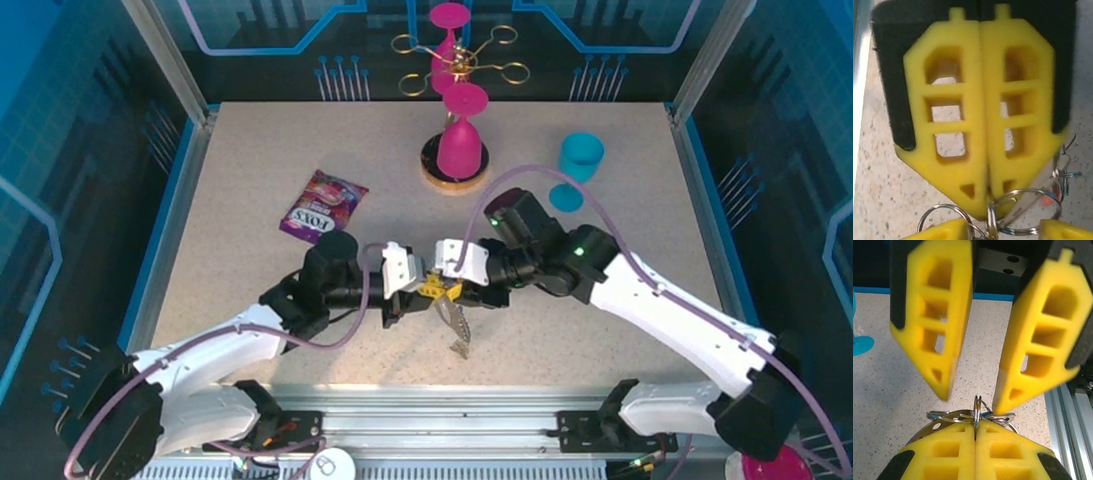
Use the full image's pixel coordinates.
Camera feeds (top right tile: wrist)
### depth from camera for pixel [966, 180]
Roughly 9.3 centimetres

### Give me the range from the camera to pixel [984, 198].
Roughly 9.6 centimetres

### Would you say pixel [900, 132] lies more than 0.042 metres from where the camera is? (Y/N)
Y

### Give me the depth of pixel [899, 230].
Roughly 28.1 centimetres

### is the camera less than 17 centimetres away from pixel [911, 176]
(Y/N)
N

